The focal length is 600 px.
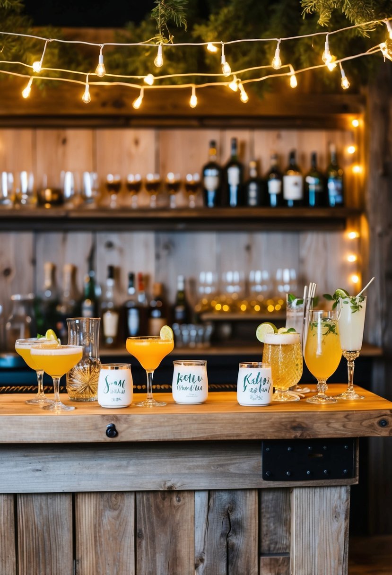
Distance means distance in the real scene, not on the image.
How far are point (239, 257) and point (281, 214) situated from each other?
37cm

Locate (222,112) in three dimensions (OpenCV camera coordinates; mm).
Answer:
(131, -865, 2979)

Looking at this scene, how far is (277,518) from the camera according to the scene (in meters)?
1.53

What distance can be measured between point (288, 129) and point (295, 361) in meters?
1.95

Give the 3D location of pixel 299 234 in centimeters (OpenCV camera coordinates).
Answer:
(56, -29, 324)

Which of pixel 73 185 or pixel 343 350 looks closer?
pixel 343 350

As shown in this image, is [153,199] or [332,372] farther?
[153,199]

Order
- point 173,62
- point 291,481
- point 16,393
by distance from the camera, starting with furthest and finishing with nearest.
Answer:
point 173,62, point 16,393, point 291,481

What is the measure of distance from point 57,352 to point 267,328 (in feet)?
1.87

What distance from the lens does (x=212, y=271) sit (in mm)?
3221

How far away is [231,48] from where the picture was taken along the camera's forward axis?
2.90 m

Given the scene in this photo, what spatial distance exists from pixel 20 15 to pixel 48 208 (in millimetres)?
945

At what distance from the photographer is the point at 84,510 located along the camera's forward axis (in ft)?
4.88

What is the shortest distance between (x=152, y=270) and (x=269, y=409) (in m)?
1.82

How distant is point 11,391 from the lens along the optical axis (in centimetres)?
185

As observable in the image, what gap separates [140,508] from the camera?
4.93ft

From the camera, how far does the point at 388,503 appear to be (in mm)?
2883

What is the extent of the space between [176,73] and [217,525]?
2.11m

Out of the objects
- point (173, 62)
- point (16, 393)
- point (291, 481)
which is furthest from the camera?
point (173, 62)

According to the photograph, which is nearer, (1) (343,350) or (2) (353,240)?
(1) (343,350)

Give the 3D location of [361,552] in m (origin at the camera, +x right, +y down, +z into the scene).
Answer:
(0.73, 1.17, 2.65)

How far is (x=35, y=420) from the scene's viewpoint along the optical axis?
55.0 inches

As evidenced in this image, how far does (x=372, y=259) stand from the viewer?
9.79 ft
